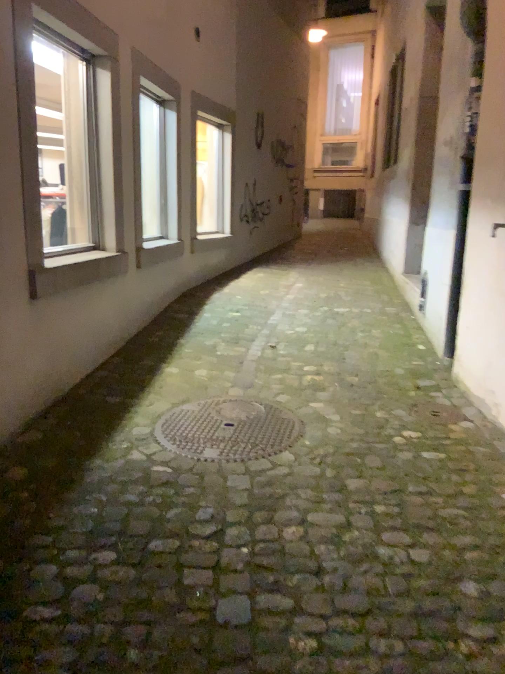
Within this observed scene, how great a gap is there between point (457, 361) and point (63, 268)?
2222 mm

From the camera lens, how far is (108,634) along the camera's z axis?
148 centimetres

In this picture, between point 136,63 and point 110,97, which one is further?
point 136,63

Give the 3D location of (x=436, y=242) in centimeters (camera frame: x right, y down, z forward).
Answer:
(124, -59, 376)

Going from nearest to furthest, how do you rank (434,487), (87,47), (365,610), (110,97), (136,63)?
(365,610), (434,487), (87,47), (110,97), (136,63)

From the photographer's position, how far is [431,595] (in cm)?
160

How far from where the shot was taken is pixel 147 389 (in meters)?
3.08

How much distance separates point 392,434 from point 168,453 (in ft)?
3.34

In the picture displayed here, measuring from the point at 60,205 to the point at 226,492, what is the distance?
6.60ft

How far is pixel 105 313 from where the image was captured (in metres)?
3.46

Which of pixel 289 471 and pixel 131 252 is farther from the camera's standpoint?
pixel 131 252

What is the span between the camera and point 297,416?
2.79 meters

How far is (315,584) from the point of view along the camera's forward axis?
5.38 feet

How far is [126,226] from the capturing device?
12.1 ft

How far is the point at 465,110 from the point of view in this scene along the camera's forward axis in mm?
3137

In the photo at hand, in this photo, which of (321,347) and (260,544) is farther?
(321,347)

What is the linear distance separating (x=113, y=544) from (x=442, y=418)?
66.3 inches

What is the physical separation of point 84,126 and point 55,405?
1782 mm

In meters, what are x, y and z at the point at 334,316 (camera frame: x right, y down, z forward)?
(0.67, -0.11, 4.51)

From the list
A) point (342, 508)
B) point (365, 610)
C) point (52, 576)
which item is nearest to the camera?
point (365, 610)

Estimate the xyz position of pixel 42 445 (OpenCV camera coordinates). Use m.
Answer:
(-0.92, 0.51, 2.46)

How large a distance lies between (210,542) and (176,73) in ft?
12.8

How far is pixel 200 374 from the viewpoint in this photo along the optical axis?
333 cm
